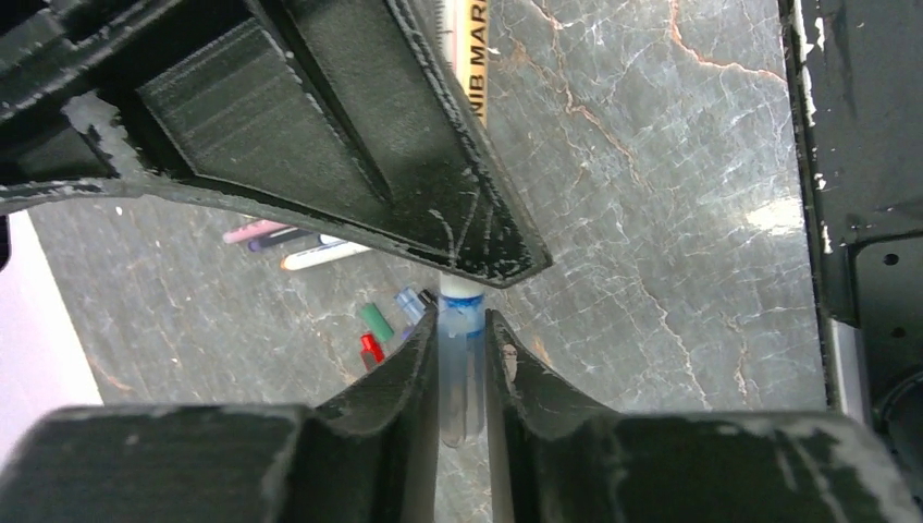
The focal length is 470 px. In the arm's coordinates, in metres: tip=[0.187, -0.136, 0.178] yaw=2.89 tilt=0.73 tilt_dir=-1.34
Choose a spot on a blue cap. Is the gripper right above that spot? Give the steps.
Blue cap: pixel (411, 305)
Spot straight below the gripper: (566, 230)
Offset right in the image ~ -0.111 m
Offset up in the image ~ -0.062 m
Image right, in the arm's axes = (cos(yaw), sin(yaw)) = (cos(2.89), sin(2.89)) = (-0.969, 0.249)
Image up, in the arm's axes = (-sin(yaw), cos(yaw)) = (-0.249, -0.969)
Move = offset right * image right + offset up * image up = -0.111 * (-0.969, 0.249) + (-0.062) * (-0.249, -0.969) = (0.123, 0.032) m
Target = tip + move = (0.187, -0.136) + (0.123, 0.032) = (0.310, -0.104) m
Distance to move = sqrt(0.123**2 + 0.032**2) = 0.127 m
Lined up (within 0.02 m)? 0.127 >= 0.02, so no
